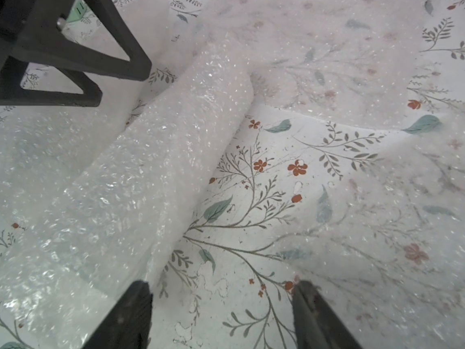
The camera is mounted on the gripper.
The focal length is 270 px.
TCP correction for the bubble wrap sheet seen at [326, 38] - right by 133 millimetres; up by 43 millimetres
the bubble wrap sheet seen at [326, 38] observed depth - 353 millimetres
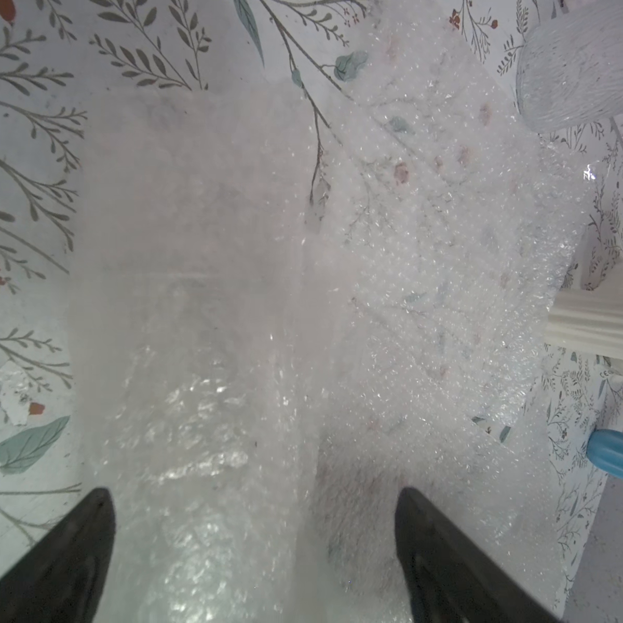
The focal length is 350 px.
TCP correction for the smooth pale tube seen at [617, 57] - right by 262 millimetres; up by 127 millimetres
the smooth pale tube seen at [617, 57] observed depth - 254 millimetres
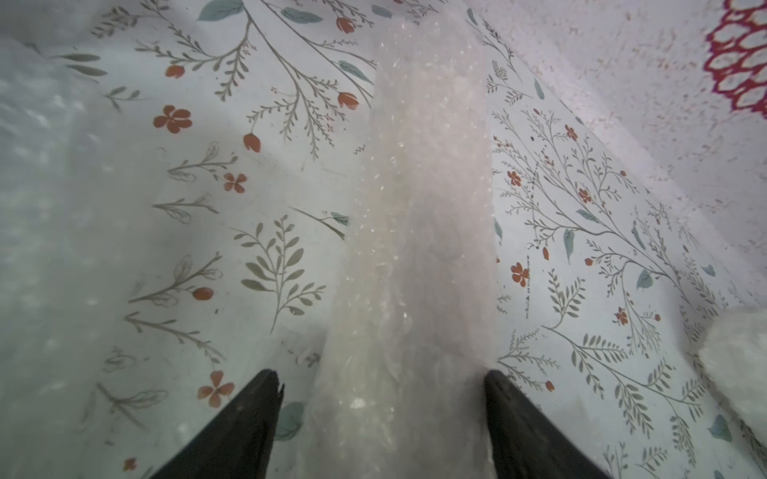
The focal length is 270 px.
TCP correction for the bubble wrap seen at [76, 193] - left by 135 millimetres; up by 50 millimetres
the bubble wrap seen at [76, 193] observed depth - 118 millimetres
